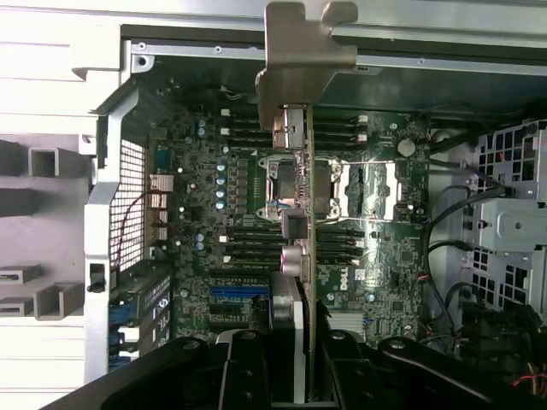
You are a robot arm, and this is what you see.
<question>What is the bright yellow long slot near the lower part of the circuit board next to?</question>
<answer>That slot is blue, not yellow.</answer>
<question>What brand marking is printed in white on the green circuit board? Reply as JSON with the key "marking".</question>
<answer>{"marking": "DELL"}</answer>
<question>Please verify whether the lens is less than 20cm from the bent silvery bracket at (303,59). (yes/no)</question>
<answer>yes</answer>
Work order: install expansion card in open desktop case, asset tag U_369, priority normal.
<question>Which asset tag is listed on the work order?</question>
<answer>U_369</answer>
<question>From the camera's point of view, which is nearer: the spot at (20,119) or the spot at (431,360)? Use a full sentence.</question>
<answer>Comparing how far the spot at (20,119) and the spot at (431,360) are from the camera, the nearer is the spot at (431,360).</answer>
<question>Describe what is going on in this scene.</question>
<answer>A gripper is holding an upright circuit card with a metal bracket above an open computer case. Inside the case is a green circuit board with slots, connectors and cables. Some grey plastic parts sit outside the case on the left.</answer>
